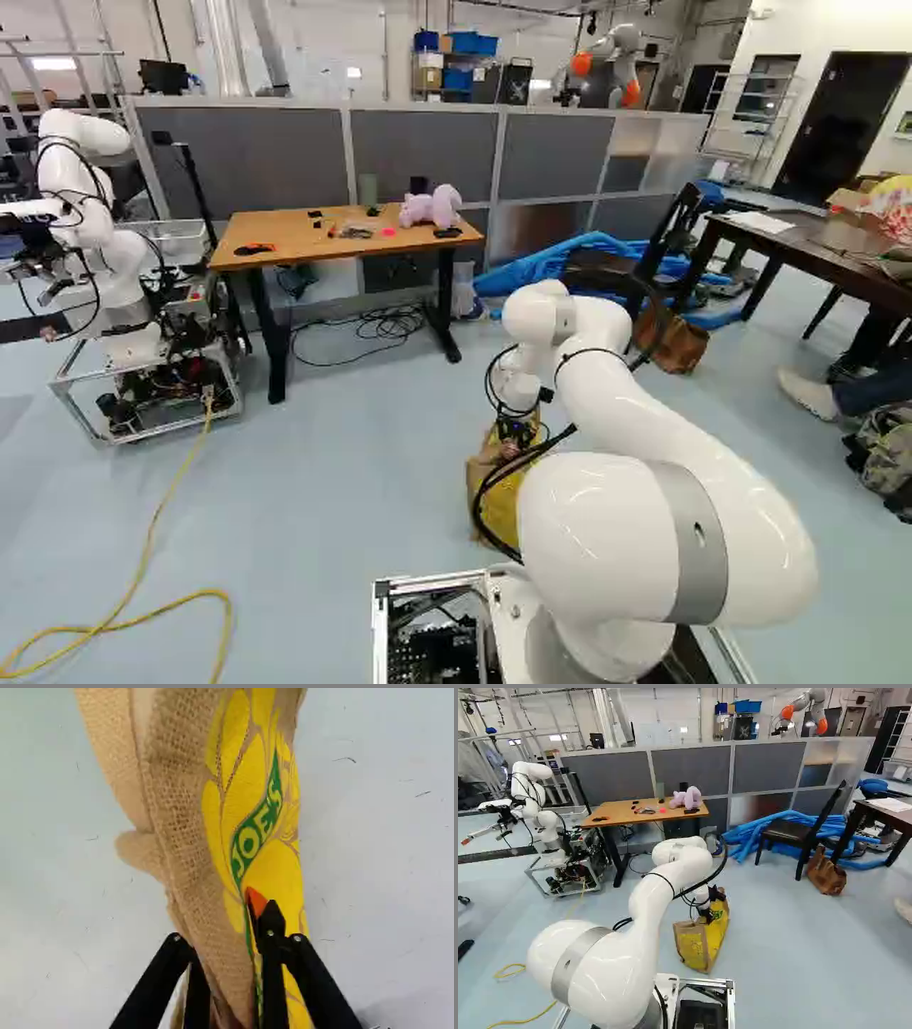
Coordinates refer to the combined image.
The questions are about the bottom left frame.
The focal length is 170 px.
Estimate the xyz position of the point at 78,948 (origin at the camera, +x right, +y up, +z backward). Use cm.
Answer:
(-37.1, -19.9, -39.6)

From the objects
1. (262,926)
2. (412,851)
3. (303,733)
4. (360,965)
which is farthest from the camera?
(360,965)

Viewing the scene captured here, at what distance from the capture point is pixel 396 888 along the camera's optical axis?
349 millimetres

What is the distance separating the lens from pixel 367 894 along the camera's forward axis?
35.3cm

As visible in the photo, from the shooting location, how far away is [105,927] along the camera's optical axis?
0.379 meters

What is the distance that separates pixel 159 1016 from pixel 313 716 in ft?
1.406

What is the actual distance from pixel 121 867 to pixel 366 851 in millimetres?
496

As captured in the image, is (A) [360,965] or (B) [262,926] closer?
(B) [262,926]

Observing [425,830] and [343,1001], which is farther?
[425,830]

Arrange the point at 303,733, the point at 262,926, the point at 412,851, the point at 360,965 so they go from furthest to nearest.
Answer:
the point at 360,965 > the point at 412,851 > the point at 303,733 > the point at 262,926

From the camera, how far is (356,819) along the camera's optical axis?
32.0 cm

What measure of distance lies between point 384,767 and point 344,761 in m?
0.074

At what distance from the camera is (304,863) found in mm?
341

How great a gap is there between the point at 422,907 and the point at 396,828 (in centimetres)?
19.3

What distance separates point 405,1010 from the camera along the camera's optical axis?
42.3 cm

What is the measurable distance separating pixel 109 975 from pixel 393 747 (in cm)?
77.3

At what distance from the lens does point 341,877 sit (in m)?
0.346

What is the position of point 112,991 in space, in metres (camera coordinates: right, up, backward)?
(-0.308, -0.322, -0.423)

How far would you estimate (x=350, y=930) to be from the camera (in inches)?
14.65

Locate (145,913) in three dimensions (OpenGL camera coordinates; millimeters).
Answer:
(-192, -104, -369)

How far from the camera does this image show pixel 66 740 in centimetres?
29.3

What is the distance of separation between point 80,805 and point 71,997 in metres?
0.501
